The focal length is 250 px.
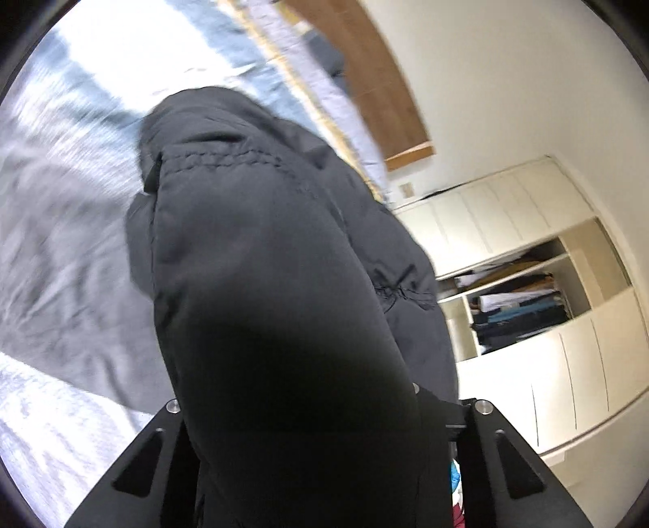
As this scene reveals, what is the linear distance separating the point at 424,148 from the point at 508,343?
1493 mm

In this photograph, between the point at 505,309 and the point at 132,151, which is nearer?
the point at 132,151

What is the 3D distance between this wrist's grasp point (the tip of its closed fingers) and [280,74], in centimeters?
85.8

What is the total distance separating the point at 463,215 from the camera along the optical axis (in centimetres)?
183.2

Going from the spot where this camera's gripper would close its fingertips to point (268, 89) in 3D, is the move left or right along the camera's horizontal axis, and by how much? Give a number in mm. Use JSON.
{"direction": "left", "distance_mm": 155}

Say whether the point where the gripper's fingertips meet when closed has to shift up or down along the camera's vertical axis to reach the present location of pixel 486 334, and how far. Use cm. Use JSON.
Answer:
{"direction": "down", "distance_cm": 35.2}

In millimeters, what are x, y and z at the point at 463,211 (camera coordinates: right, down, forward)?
(1129, -548, 1846)

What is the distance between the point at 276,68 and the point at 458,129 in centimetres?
150.8

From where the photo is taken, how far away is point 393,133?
150.2cm

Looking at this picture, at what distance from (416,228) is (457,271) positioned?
550 millimetres

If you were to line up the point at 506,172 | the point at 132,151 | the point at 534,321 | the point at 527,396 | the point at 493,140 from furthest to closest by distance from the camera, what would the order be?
the point at 506,172 > the point at 493,140 > the point at 534,321 > the point at 527,396 > the point at 132,151

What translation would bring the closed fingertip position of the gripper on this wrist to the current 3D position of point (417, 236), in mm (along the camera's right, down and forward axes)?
(742, -369, 1858)

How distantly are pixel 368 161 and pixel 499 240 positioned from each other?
1.162 meters

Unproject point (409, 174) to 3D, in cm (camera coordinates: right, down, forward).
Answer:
(66.5, -84.5, 188.3)

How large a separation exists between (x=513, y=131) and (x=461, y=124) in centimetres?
53.5

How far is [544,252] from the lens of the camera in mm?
1389

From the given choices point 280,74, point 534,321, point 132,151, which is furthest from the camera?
point 534,321

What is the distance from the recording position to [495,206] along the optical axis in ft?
5.550

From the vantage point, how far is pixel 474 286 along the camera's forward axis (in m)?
1.622

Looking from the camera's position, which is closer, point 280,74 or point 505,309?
point 280,74

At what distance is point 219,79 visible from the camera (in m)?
0.322

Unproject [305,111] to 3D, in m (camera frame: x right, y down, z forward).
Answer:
(-0.081, -0.568, 0.727)

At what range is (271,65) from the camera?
575 mm

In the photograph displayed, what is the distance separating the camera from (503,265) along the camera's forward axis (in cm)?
156.3

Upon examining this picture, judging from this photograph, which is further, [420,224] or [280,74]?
[420,224]

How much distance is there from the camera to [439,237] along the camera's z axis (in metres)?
1.868

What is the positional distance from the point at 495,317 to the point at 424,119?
1.462 metres
